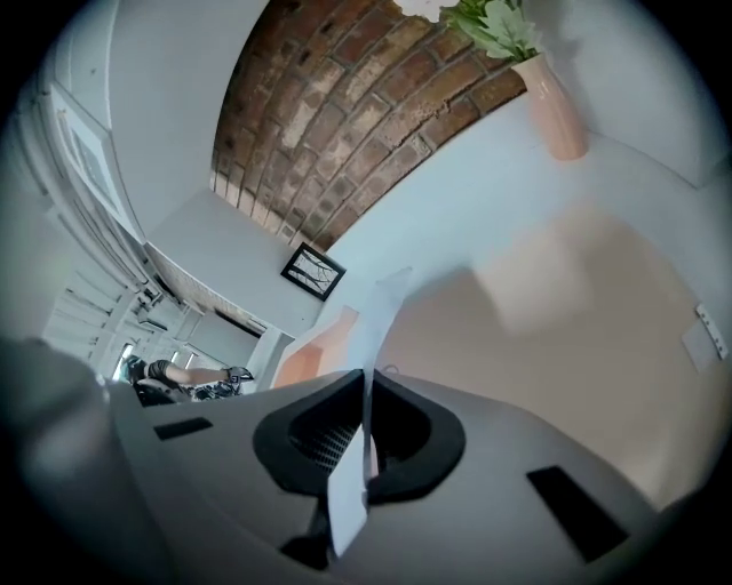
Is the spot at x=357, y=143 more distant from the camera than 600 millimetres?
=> Nope
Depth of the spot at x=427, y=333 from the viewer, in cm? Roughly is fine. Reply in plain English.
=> The spot at x=427, y=333 has a depth from the camera of 18 centimetres.
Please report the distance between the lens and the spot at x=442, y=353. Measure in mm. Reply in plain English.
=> The distance between the lens and the spot at x=442, y=353 is 149 millimetres.
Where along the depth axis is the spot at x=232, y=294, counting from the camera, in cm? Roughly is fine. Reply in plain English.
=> The range from the camera to the spot at x=232, y=294 is 37 centimetres.
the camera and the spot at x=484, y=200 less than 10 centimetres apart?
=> Nope
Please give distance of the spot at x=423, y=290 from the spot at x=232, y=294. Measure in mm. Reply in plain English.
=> The spot at x=423, y=290 and the spot at x=232, y=294 are 433 millimetres apart.
